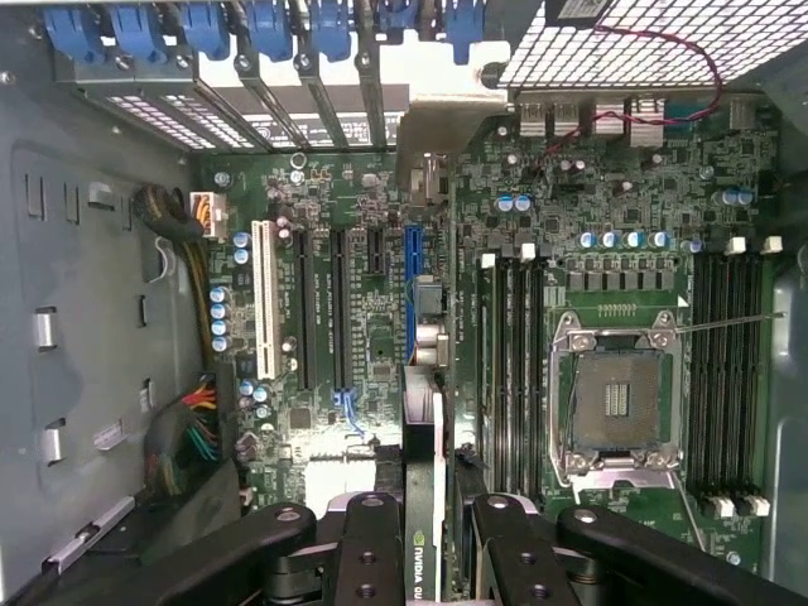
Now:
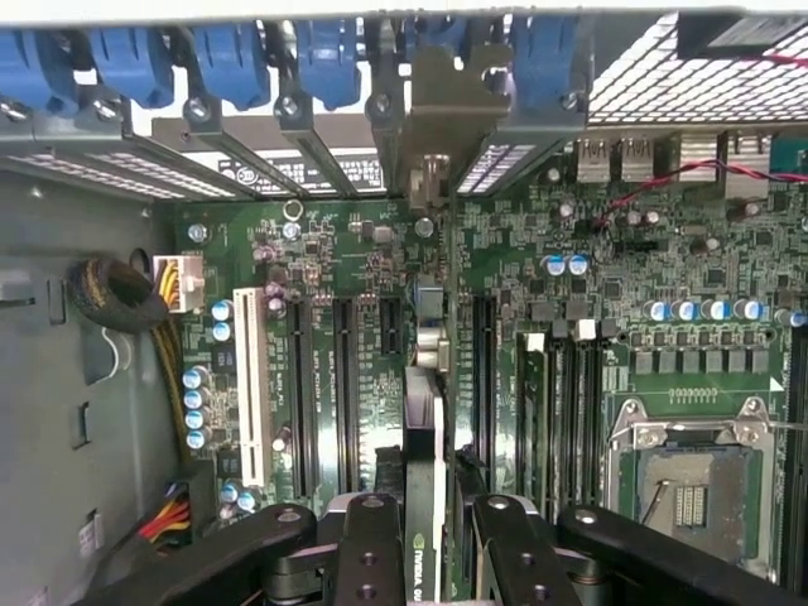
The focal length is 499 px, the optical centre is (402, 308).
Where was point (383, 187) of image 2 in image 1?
[370, 142]
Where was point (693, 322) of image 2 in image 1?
[616, 251]
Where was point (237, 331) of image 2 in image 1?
[254, 255]
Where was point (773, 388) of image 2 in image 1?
[680, 304]
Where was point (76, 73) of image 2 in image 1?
[165, 37]
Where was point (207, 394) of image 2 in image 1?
[228, 309]
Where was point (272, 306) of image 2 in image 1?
[281, 235]
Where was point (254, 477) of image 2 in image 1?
[267, 372]
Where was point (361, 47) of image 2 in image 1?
[351, 22]
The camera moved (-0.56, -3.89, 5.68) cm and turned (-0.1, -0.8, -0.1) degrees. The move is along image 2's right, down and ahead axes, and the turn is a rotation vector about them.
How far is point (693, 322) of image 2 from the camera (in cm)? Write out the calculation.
In image 1: (616, 251)
Lens distortion: small
Without the rotation = (616, 251) rotated by (0.1, 0.8, 0.1) degrees = (624, 250)
Shift in y = 250 - 322 = -72 px
Pixels from centre = 250 - 308 = -58 px
Depth = (focal length * move down - pixels from centre * move ahead) / shift = (499 * (-3.89) - (-58) * 5.68) / (-72) = (-1941.11 - (-329.44)) / (-72) = -1611.67 / (-72) = 22.4 cm
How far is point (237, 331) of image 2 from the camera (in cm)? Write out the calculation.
In image 1: (254, 255)
Lens distortion: small
Without the rotation = (254, 255) rotated by (0.1, 0.8, 0.1) degrees = (262, 254)
Shift in y = 254 - 331 = -77 px
Pixels from centre = 254 - 308 = -54 px
Depth = (focal length * move down - pixels from centre * move ahead) / shift = (499 * (-3.89) - (-54) * 5.68) / (-77) = (-1941.11 - (-306.72)) / (-77) = -1634.39 / (-77) = 21.2 cm
